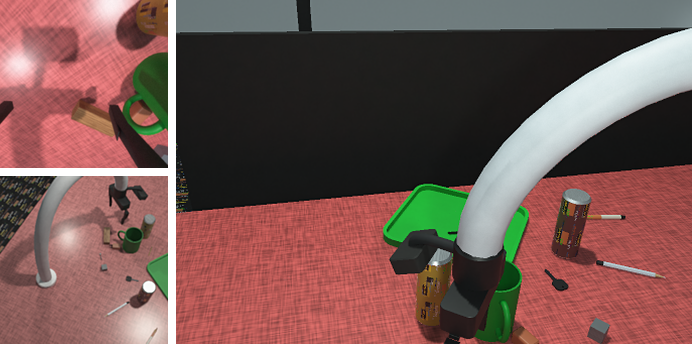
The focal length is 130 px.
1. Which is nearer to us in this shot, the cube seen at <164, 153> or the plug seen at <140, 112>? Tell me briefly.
Looks like the plug.
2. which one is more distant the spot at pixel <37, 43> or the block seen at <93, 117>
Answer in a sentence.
It's the block seen at <93, 117>.
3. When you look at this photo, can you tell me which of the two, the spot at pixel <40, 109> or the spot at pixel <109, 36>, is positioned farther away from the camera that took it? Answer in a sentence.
I'd go with the spot at pixel <40, 109>.
